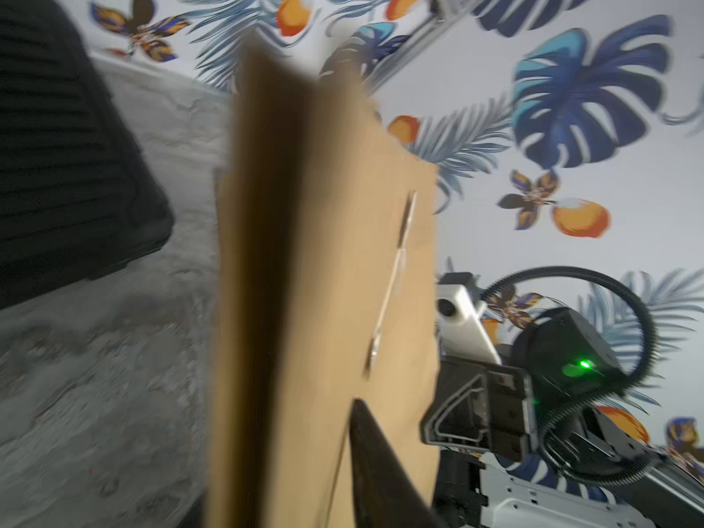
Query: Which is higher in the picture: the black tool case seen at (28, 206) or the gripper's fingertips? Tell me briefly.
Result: In the picture, the black tool case seen at (28, 206) appears higher than the gripper's fingertips.
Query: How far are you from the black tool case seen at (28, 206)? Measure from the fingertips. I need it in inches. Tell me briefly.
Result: About 10.7 inches from the black tool case.
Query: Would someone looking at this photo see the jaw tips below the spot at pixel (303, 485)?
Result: No.
